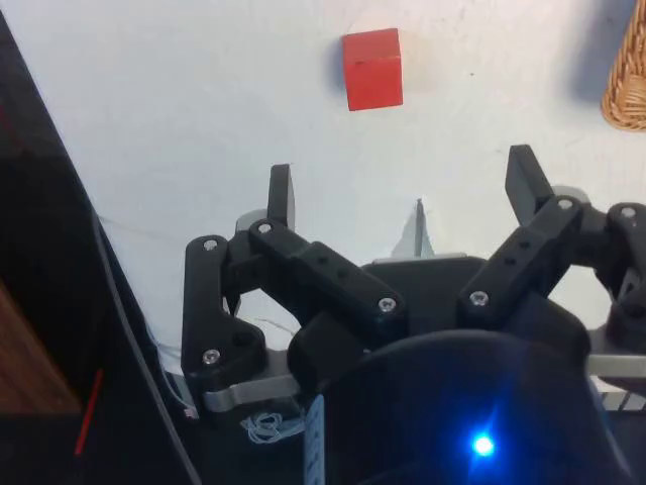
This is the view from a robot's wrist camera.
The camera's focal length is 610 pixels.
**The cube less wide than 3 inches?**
yes

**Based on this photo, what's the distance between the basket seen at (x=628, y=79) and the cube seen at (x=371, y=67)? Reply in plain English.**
That's roughly 8.7 inches.

